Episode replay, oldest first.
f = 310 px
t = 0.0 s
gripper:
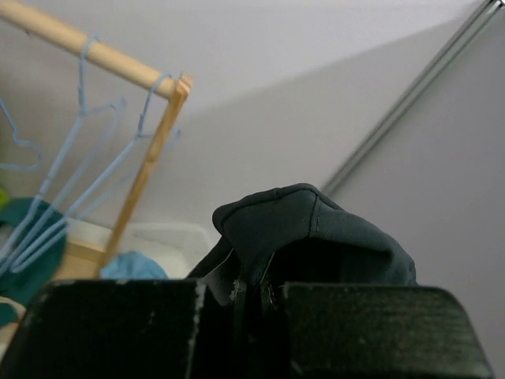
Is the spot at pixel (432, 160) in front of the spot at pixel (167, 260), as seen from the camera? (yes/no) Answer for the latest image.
Yes
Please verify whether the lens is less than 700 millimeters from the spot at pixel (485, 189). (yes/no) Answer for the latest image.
Yes
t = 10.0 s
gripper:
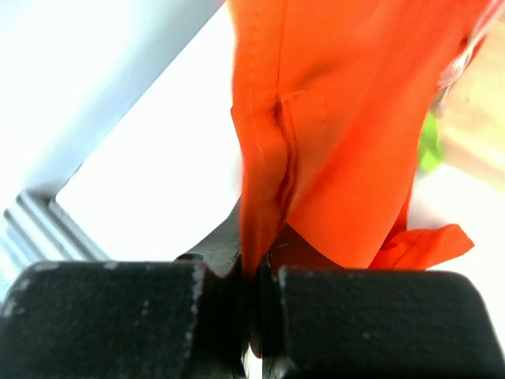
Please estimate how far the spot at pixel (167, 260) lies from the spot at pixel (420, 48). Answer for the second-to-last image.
Around 813 millimeters, point to point.
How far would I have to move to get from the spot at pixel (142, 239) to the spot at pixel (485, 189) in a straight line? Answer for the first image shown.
I'd say 786 millimeters.
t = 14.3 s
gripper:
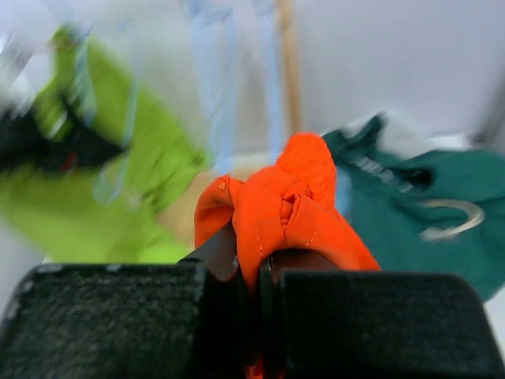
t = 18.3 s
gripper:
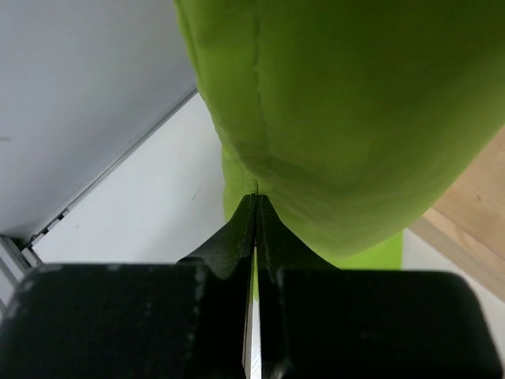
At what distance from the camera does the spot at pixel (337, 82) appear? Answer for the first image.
Estimated at 723 millimeters.
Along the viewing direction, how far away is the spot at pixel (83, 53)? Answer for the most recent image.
Its depth is about 339 millimeters.
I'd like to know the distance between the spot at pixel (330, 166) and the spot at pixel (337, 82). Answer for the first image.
I get 265 millimeters.
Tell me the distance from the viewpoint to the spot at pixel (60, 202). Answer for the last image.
442 millimeters.
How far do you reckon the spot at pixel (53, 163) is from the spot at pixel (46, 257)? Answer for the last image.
They're about 146 millimeters apart.
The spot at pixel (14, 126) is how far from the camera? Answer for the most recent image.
I'd estimate 327 millimeters.
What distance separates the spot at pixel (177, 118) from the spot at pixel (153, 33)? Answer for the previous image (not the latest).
I'd say 207 millimeters.
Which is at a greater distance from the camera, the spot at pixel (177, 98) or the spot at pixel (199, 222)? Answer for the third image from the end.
The spot at pixel (177, 98) is farther.
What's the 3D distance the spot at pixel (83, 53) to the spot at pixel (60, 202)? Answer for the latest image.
My estimate is 228 millimeters.
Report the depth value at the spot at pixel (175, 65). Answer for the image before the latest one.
Roughly 674 millimeters.
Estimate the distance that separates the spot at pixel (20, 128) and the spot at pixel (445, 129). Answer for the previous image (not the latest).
I'd say 881 millimeters.
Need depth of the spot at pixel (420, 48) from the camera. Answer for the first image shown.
The camera is 696 millimeters from the spot at pixel (420, 48).
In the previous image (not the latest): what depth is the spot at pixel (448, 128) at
Roughly 793 millimeters from the viewpoint.
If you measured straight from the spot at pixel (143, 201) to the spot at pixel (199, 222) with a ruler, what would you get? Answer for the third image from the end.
Around 101 millimeters, point to point.
